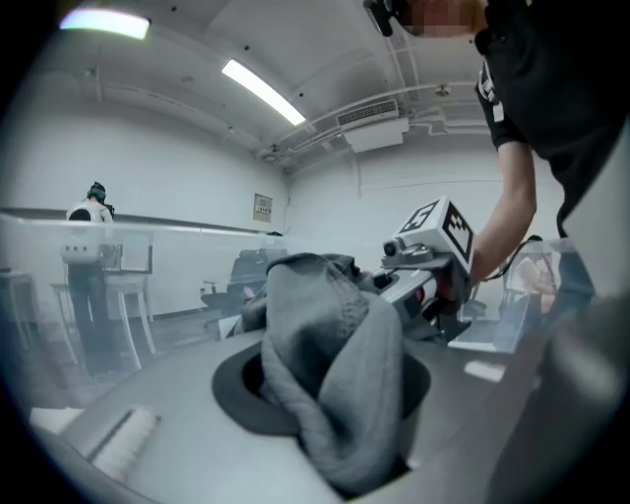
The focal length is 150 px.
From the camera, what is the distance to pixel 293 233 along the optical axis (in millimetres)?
3246

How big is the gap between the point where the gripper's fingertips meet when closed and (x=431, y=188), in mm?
2629

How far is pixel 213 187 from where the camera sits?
2.06 meters

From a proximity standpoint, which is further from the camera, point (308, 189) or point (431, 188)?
point (308, 189)

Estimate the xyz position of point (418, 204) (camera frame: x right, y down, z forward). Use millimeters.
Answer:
(1528, -714, 1955)

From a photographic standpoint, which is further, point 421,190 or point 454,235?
point 421,190

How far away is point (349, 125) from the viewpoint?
5.649 feet

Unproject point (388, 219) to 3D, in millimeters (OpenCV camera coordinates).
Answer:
(1115, -512, 2210)

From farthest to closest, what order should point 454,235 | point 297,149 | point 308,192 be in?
point 308,192 → point 297,149 → point 454,235

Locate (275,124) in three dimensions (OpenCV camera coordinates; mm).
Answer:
(-741, -2185, 2051)

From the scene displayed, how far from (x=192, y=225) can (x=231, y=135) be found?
67.17 inches

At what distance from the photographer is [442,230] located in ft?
0.38

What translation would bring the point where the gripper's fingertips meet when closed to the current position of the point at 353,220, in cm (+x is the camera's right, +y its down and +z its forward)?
(61.4, -58.0, 241.2)

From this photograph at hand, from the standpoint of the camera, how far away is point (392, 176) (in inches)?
85.12

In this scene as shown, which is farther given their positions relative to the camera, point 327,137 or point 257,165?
point 257,165

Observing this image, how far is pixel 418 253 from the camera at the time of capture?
0.14 meters

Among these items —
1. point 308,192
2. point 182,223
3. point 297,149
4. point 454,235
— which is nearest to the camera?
point 454,235

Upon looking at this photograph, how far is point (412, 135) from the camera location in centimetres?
190.9

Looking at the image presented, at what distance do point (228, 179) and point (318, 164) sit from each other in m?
1.83

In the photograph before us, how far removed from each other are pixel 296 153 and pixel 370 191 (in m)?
1.69

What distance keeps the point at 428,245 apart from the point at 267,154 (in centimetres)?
333.4

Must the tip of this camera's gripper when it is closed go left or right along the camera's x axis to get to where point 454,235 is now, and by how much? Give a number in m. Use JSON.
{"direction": "right", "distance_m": 0.127}

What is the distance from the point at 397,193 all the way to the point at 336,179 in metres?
1.18

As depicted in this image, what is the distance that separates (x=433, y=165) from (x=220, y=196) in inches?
137.84

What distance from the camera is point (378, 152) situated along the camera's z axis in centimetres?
226.7

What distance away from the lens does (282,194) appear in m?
3.31
